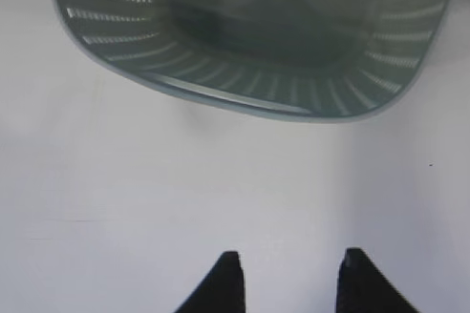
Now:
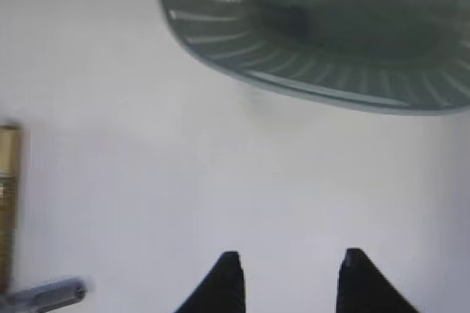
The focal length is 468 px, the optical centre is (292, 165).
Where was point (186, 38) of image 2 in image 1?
[83, 38]
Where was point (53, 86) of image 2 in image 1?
out of view
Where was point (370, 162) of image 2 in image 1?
[283, 167]
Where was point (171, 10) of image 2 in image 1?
[68, 8]
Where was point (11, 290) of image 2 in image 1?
out of view
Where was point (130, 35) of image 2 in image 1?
[31, 32]
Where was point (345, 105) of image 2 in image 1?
[248, 111]
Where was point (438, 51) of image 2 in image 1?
[346, 60]
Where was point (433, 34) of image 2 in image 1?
[341, 44]
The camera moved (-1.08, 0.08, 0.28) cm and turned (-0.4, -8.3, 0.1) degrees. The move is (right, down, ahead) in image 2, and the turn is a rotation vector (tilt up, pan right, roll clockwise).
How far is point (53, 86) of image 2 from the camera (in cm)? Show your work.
In image 1: out of view, so can't triangulate
Depth: about 29.9 cm
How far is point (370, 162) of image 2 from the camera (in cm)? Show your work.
In image 1: (283, 167)
Lens distortion: small
Corrected for the turn = (283, 167) rotated by (0.4, 8.3, -0.1) degrees = (351, 164)
Disparity in x = 351 - 370 = -19 px
Pixels from centre = 351 - 292 = 59 px
Depth = (focal length * move right - pixels from centre * move ahead) / disparity = (468 * (-1.08) - 59 * 0.28) / (-19) = (-505.44 - 16.52) / (-19) = -521.96 / (-19) = 27.5 cm
